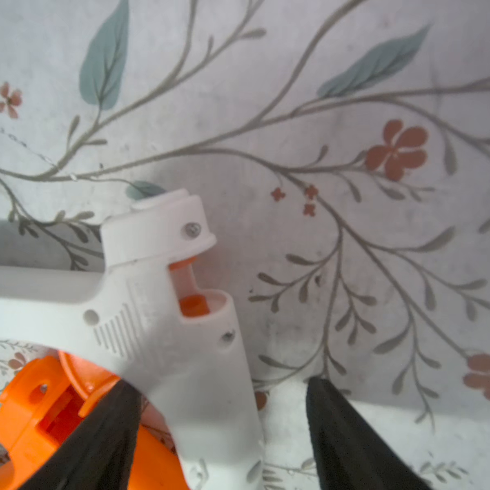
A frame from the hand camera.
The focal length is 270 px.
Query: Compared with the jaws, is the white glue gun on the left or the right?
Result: left
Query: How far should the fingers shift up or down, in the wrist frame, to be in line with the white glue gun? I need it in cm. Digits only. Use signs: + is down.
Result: -3.3
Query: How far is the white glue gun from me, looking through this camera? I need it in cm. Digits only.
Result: 7.9
